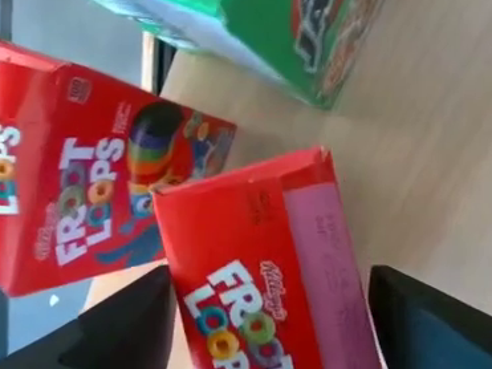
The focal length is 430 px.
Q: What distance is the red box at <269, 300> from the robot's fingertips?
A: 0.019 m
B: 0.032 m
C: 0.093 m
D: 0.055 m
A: A: 0.019 m
